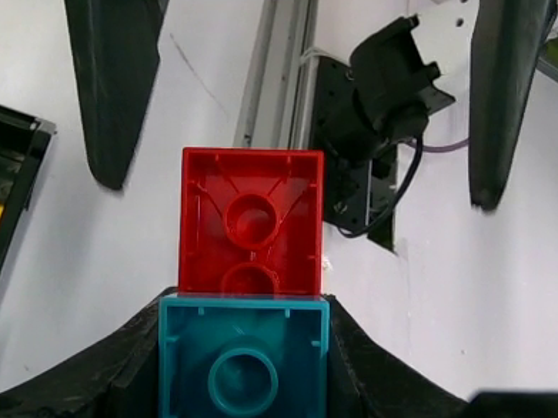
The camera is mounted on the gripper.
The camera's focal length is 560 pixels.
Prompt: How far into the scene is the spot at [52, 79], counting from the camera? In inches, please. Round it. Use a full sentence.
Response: The camera is separated from the spot at [52, 79] by 18 in.

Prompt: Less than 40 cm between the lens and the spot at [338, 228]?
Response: Nope.

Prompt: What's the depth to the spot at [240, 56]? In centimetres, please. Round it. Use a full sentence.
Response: Along the camera's viewing axis, the spot at [240, 56] is 58 cm out.

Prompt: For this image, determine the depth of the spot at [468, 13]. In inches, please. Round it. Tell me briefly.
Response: The depth of the spot at [468, 13] is 17 in.

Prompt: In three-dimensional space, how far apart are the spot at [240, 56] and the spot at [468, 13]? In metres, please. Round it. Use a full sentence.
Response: A straight line from the spot at [240, 56] to the spot at [468, 13] would be 0.23 m long.

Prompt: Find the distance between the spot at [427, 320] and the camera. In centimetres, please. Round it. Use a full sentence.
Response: Along the camera's viewing axis, the spot at [427, 320] is 57 cm out.

